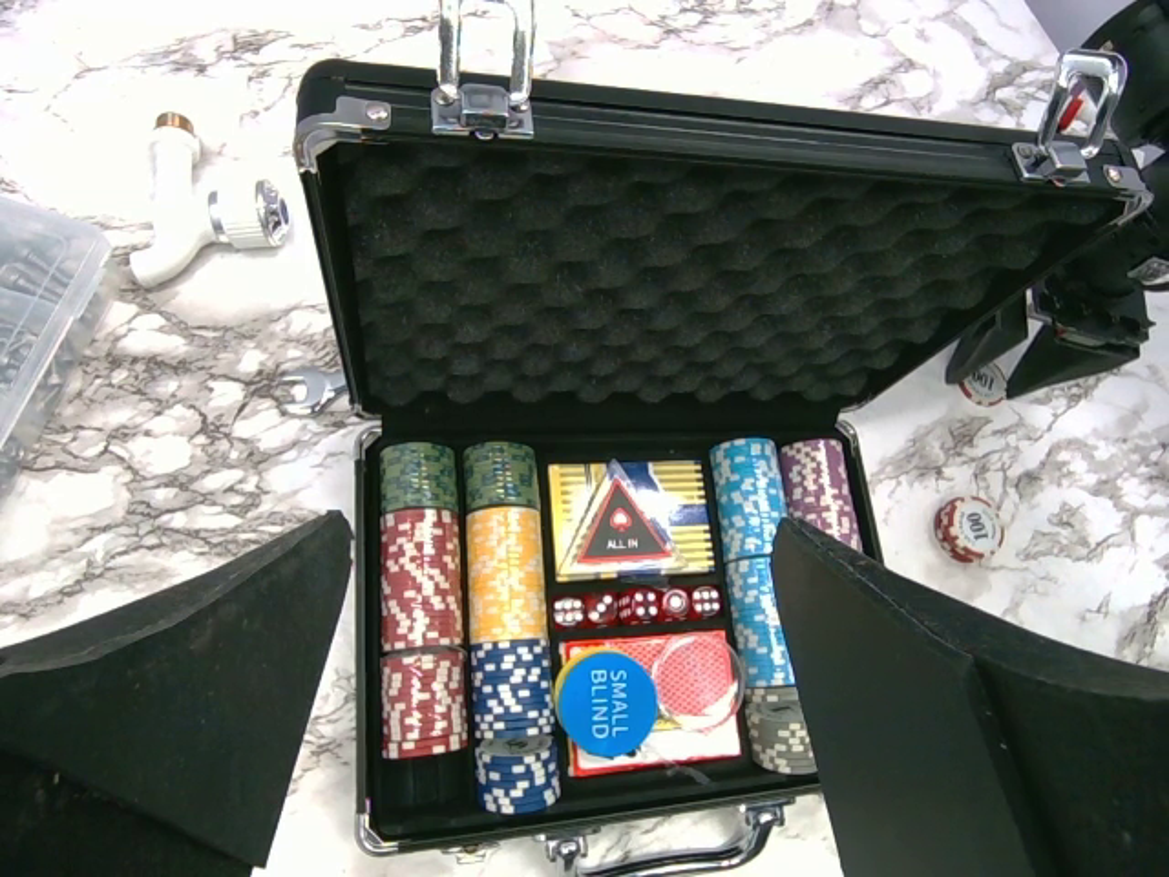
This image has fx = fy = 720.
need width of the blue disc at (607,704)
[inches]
2.0
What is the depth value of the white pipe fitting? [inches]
16.0
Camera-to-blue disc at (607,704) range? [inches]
14.0
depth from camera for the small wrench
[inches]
16.3
